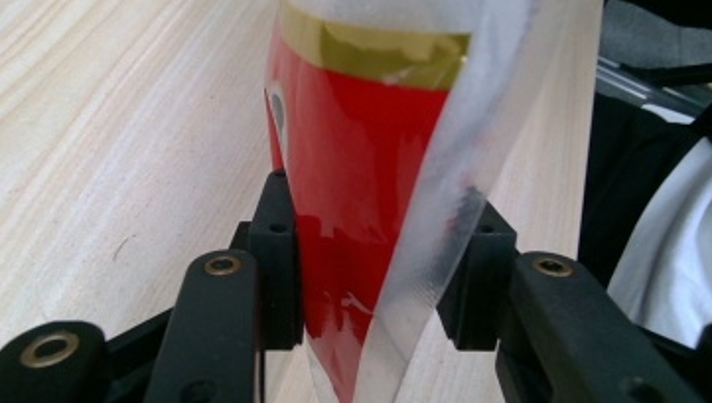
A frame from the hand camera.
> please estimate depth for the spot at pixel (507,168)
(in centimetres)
21.7 centimetres from the camera.
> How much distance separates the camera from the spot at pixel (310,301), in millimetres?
Estimated at 88 millimetres.
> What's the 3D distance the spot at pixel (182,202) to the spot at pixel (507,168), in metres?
My estimate is 0.154 metres.
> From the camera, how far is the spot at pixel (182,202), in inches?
I'd estimate 6.7 inches.
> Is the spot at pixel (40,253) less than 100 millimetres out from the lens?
Nope.
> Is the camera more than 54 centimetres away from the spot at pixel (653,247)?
Nope.
